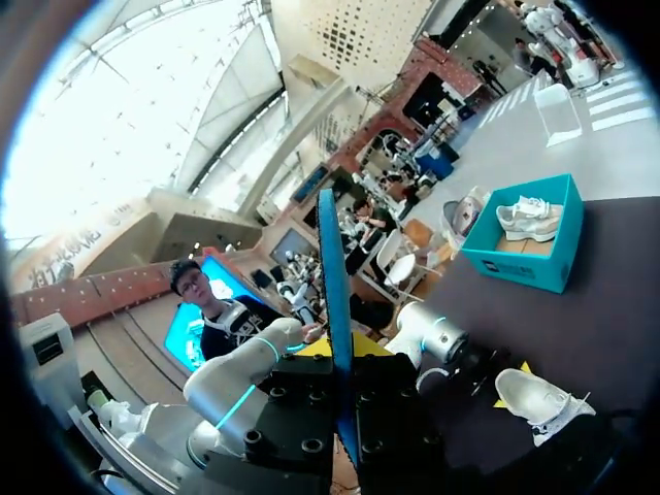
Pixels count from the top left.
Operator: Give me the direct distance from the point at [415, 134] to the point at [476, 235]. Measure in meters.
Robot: 6.49 m
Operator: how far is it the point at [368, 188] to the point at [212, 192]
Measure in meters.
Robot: 5.28 m
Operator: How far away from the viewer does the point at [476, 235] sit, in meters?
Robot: 0.67 m
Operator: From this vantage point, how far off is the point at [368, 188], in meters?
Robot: 5.11 m
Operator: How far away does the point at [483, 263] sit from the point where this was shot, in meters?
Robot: 0.60 m
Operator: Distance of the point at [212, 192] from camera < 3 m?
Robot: no
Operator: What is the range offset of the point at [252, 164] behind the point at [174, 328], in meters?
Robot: 5.39 m
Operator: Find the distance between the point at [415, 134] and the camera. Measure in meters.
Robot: 5.77 m
